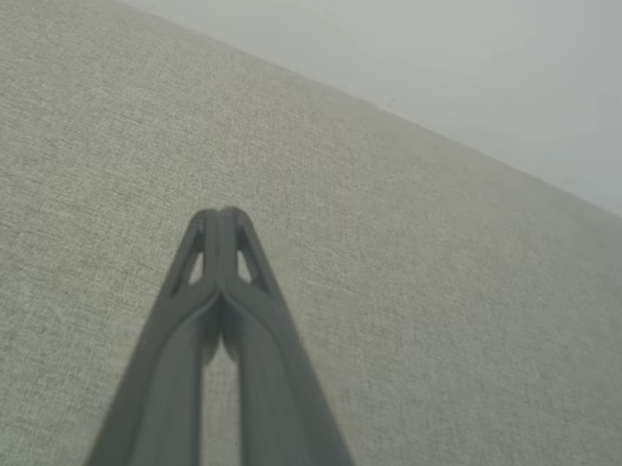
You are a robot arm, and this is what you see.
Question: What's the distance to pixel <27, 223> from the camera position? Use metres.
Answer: 0.195 m

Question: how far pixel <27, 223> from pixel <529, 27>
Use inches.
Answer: 26.1 in

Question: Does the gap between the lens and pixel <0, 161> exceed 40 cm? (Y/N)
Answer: N

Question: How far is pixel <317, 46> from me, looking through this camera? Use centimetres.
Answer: 63.4 cm

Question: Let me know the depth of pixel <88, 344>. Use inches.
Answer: 7.0 in

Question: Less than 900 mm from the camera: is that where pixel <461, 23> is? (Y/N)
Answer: Y

